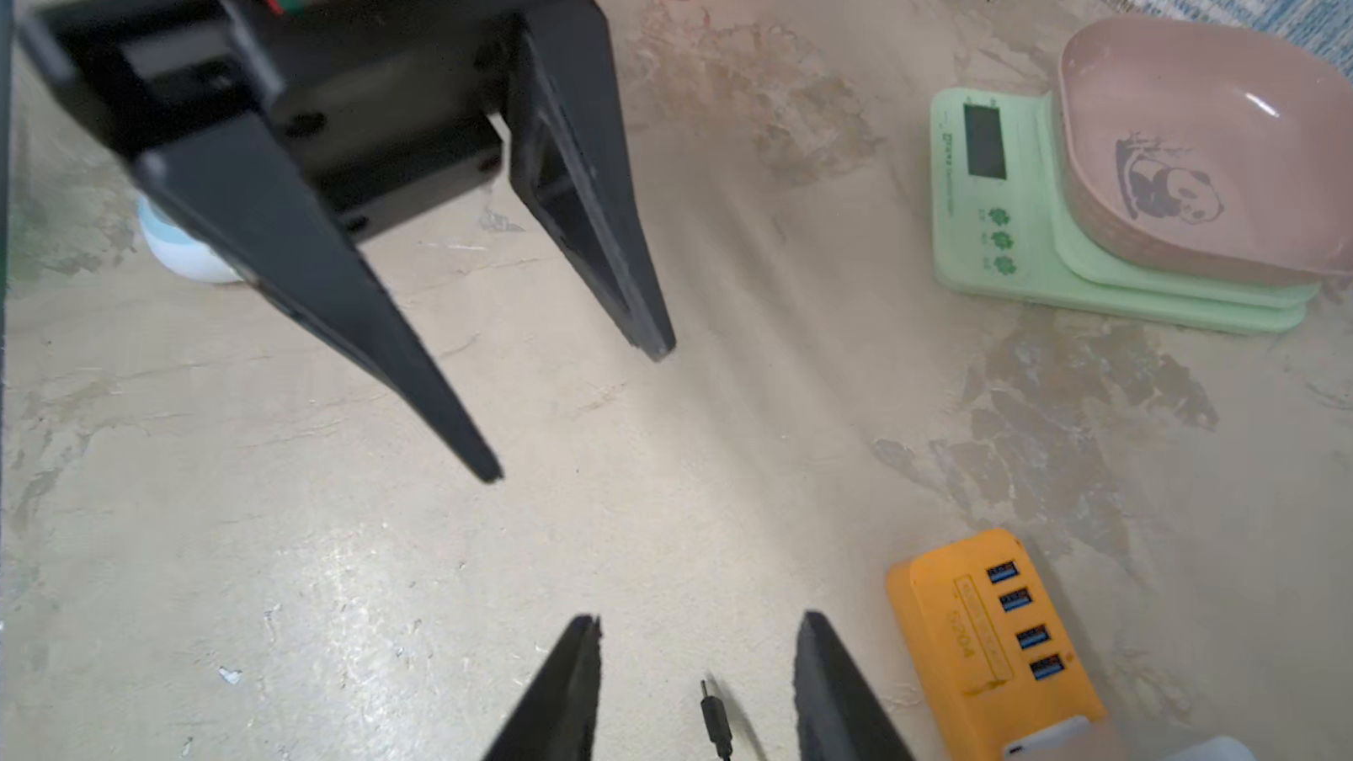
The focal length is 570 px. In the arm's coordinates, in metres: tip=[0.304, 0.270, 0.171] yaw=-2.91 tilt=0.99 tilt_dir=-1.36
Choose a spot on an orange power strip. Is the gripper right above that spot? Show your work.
Orange power strip: pixel (1003, 675)
Spot straight below the gripper: (687, 672)
Error right in the picture ≈ 0.115 m
Error up in the picture ≈ 0.001 m
Picture right, in the arm's axes = (cos(yaw), sin(yaw)) = (cos(-2.91), sin(-2.91)) = (-0.973, -0.230)
Picture up, in the arm's axes = (-sin(yaw), cos(yaw)) = (0.230, -0.973)
Move = error right × picture right + error up × picture up = 0.115 × (-0.973, -0.230) + 0.001 × (0.230, -0.973) = (-0.112, -0.027) m
New position = tip + move = (0.304, 0.270) + (-0.112, -0.027) = (0.192, 0.243) m
Distance to move = √((-0.112)² + (-0.027)²) = 0.115 m
Lined up (within 0.02 m)? 0.115 ≥ 0.02, so no
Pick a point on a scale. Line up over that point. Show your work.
Scale: pixel (1014, 247)
Spot straight below the gripper: (687, 672)
Error right in the picture ≈ 0.168 m
Error up in the picture ≈ 0.185 m
Picture right, in the arm's axes = (cos(yaw), sin(yaw)) = (cos(-2.91), sin(-2.91)) = (-0.973, -0.230)
Picture up, in the arm's axes = (-sin(yaw), cos(yaw)) = (0.230, -0.973)
Move = error right × picture right + error up × picture up = 0.168 × (-0.973, -0.230) + 0.185 × (0.230, -0.973) = (-0.121, -0.219) m
New position = tip + move = (0.304, 0.270) + (-0.121, -0.219) = (0.183, 0.051) m
Distance to move = √((-0.121)² + (-0.219)²) = 0.250 m
Lined up before the move (within 0.02 m)? 0.250 ≥ 0.02, so no
